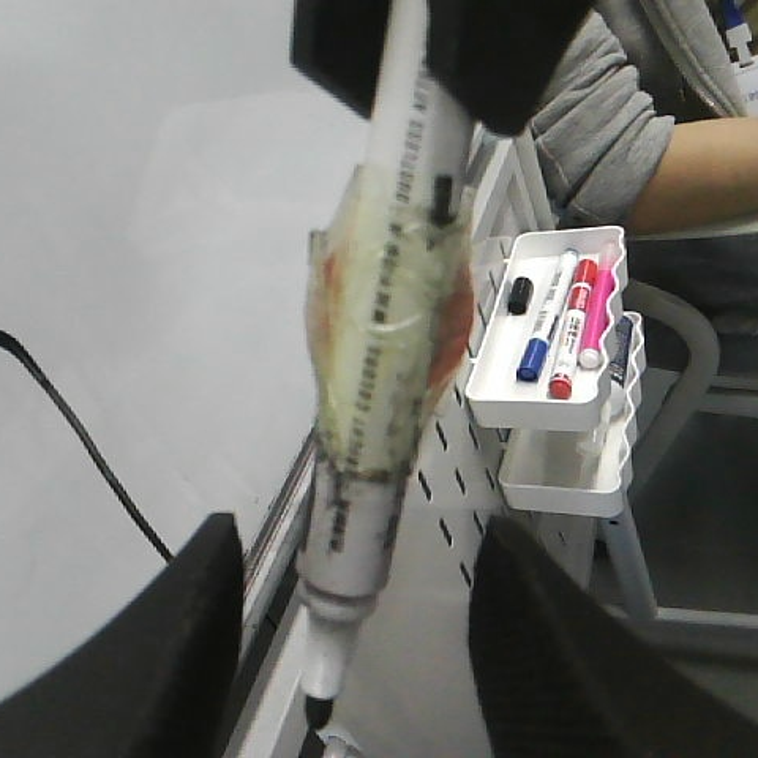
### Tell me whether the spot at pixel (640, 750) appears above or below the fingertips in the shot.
below

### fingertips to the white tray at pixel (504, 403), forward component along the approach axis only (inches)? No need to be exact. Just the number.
14

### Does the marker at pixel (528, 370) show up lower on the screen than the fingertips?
no

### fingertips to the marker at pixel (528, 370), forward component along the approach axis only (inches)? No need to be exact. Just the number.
16

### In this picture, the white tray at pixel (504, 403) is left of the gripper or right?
right

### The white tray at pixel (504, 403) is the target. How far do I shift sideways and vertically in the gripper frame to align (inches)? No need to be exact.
4 right, 6 down

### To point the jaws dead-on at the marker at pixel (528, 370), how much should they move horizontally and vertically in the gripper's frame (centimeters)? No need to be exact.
12 right, 13 down

